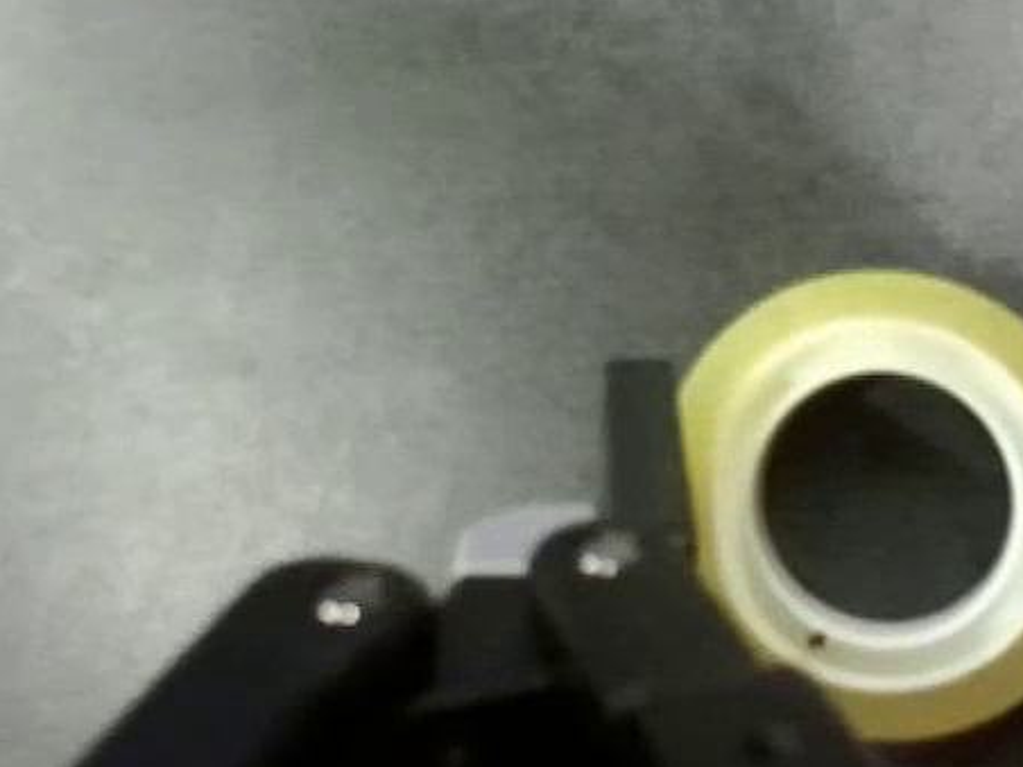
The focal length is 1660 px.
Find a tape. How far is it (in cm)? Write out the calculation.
Position in the image: (926, 677)
Endpoints: (875, 273), (938, 733)
Size in the image = √((938 - 875)² + (733 - 273)²) = 464 px
Real size ≈ 4.6 cm
Depth = focal length · real size / size in the image = 1660 · 4.6 / 464 = 16.5 cm
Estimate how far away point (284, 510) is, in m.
0.192
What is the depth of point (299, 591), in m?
0.115
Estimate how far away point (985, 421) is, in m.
0.165
